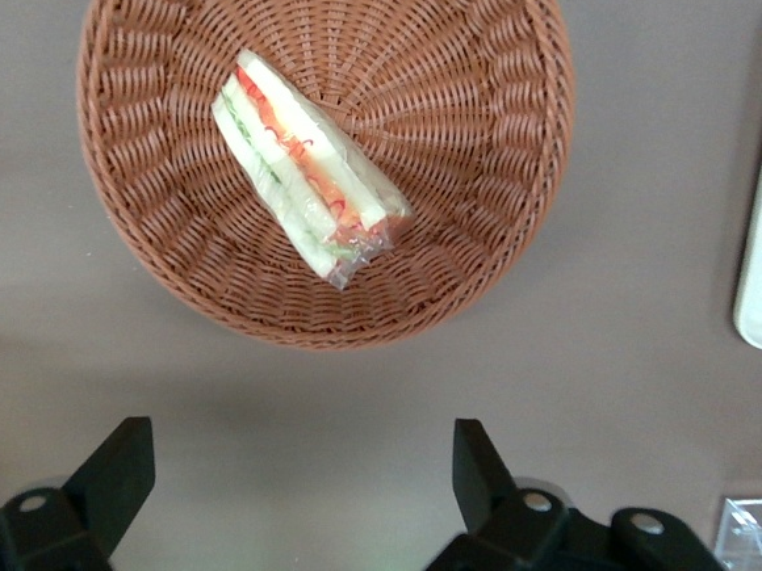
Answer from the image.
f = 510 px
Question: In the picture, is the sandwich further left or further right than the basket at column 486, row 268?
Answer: left

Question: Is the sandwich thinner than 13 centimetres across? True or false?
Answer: True

